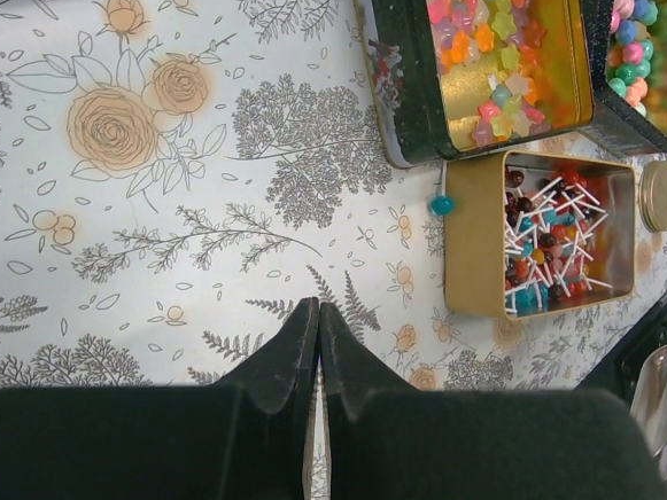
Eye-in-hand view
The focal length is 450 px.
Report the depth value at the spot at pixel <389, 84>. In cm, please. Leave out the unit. 27.9
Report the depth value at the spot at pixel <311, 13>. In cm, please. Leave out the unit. 26.7
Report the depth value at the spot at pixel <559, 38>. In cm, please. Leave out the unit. 35.3
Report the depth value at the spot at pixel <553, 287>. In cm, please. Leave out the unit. 38.6
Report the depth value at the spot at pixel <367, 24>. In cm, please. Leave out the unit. 28.1
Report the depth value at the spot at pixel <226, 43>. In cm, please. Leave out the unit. 23.8
